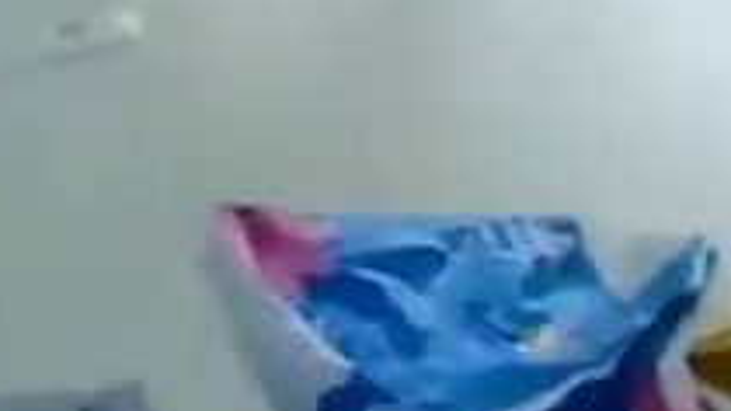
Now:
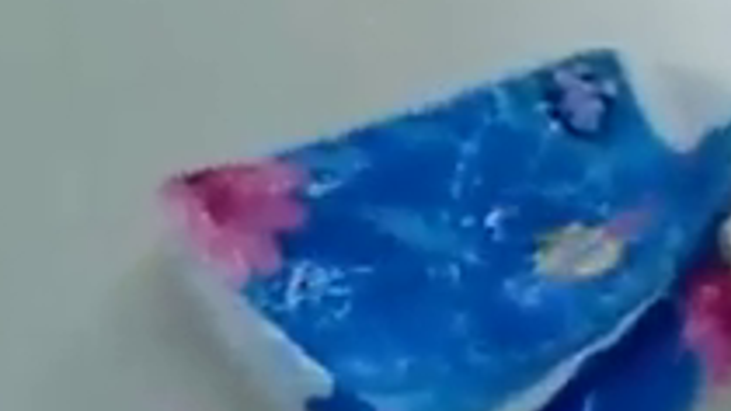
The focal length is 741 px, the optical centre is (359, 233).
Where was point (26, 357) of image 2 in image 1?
[208, 272]
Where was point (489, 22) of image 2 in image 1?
[414, 141]
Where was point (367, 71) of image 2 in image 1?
[354, 164]
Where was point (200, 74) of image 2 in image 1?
[273, 164]
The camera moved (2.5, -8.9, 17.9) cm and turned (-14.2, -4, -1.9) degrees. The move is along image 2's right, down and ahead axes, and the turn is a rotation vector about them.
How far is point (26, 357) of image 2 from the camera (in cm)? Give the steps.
Match in image 1: (208, 272)
Lens distortion: too large to triangulate
Estimated depth ≈ 13.8 cm
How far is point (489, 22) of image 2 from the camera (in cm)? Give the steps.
Match in image 1: (414, 141)
Lens distortion: too large to triangulate
Estimated depth ≈ 21.0 cm
